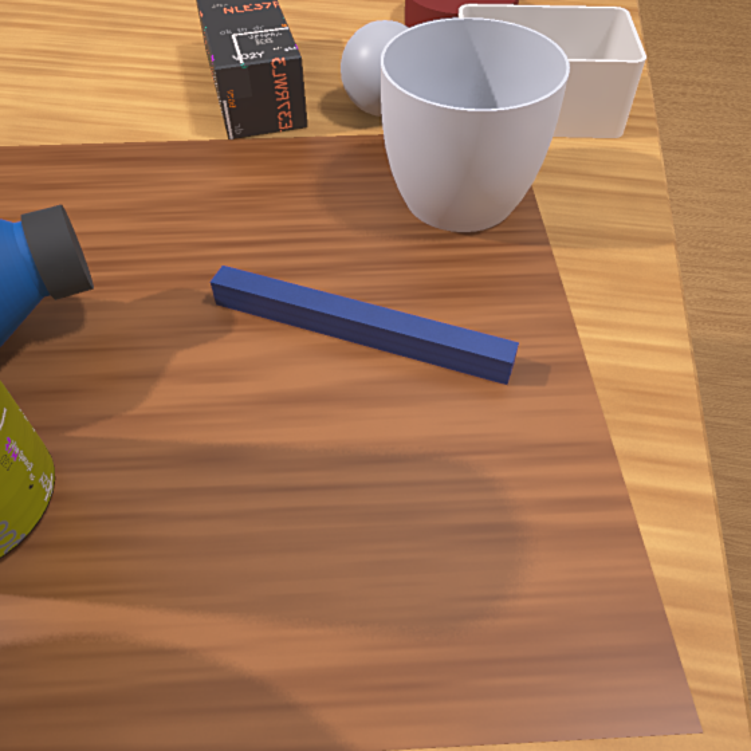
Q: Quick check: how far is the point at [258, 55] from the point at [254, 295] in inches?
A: 5 in.
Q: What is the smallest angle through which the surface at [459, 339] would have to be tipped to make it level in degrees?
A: 0 deg.
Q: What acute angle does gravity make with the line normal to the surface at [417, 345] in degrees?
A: 89 deg.
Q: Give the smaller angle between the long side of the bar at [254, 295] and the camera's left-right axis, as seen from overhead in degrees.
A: 20 deg.
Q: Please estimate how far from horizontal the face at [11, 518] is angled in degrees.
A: 90 deg.
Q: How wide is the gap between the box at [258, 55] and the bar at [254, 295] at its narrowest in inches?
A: 4 in.
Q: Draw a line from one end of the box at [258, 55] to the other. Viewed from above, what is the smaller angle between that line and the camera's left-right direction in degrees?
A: 75 deg.
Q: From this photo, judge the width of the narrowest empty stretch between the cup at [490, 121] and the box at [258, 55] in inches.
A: 2 in.
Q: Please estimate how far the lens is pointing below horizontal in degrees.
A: 51 deg.
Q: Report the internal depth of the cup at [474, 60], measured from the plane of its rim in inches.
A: 2 in.
